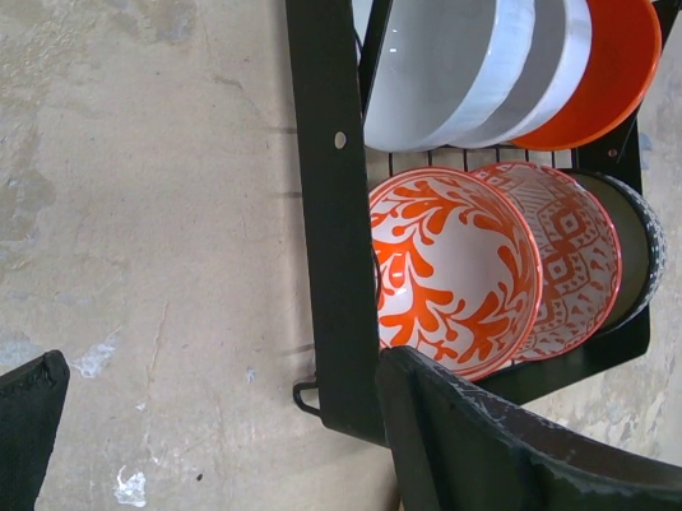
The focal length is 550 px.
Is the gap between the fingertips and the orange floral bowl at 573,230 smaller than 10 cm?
nope
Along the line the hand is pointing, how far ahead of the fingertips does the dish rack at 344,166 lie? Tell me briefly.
13.3 cm from the fingertips.
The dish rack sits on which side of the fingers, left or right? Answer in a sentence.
I'm going with right.
